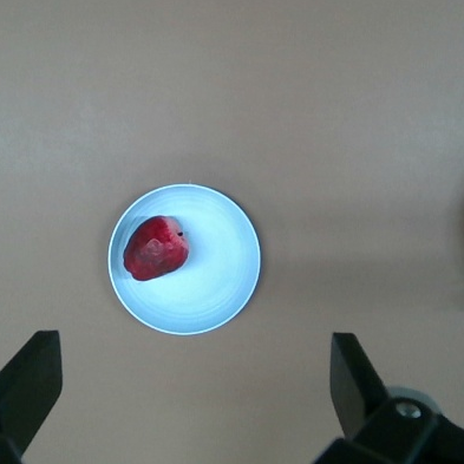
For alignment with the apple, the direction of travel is left.
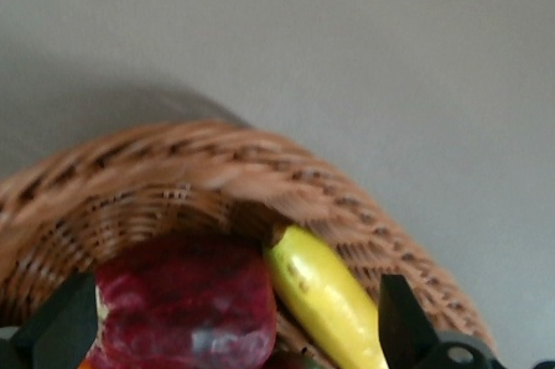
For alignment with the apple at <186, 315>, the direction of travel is left.
